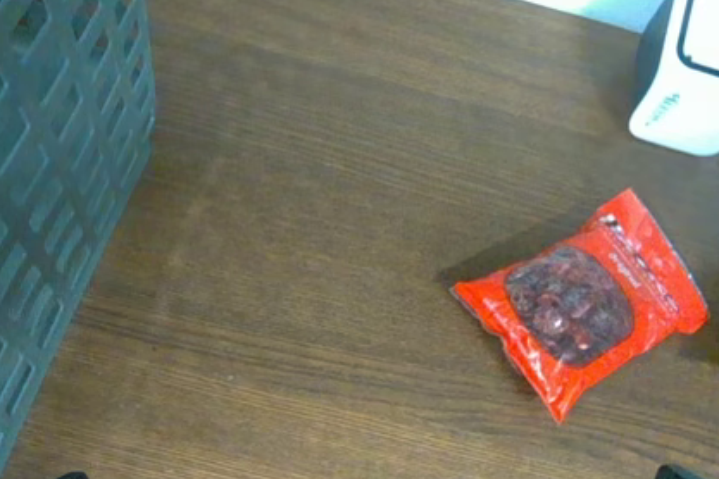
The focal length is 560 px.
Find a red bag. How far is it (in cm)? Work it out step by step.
Position in the image: (580, 307)
Edges: (548, 248), (625, 362)
Size in pixels = √((625 − 548)² + (362 − 248)²) = 138 px
Real size ≈ 9.4 cm
Distance from the camera = focal length × real size ÷ size in pixels = 560 × 9.4 ÷ 138 = 38.1 cm
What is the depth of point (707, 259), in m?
0.45
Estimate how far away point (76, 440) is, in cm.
33.4
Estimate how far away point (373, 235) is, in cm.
41.7
